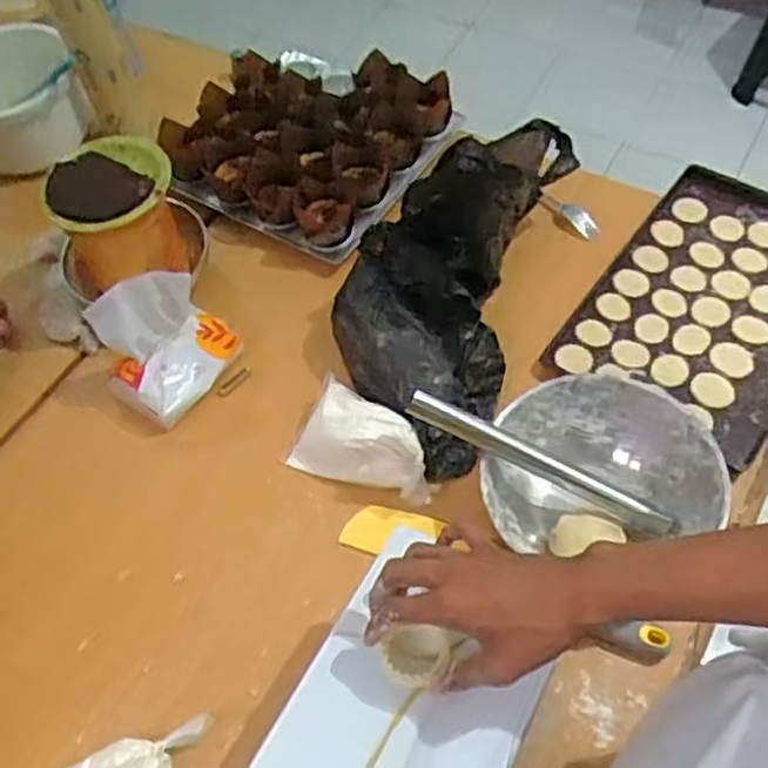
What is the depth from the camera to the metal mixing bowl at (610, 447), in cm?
78.1
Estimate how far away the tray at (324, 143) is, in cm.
106.7
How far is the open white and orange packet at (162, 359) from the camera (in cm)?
87.3
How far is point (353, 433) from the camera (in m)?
0.80
